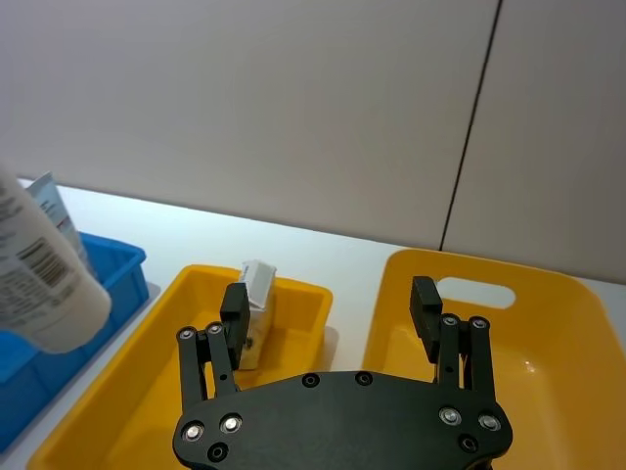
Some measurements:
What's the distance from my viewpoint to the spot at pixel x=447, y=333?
Depth: 152 millimetres.

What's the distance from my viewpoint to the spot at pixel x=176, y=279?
Depth: 435 millimetres.

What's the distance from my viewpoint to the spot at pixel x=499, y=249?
Depth: 559 millimetres.

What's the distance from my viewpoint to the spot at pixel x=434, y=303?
Depth: 166 millimetres.

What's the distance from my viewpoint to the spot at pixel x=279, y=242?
Depth: 600 millimetres.

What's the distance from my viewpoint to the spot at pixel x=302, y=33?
Depth: 450 millimetres.

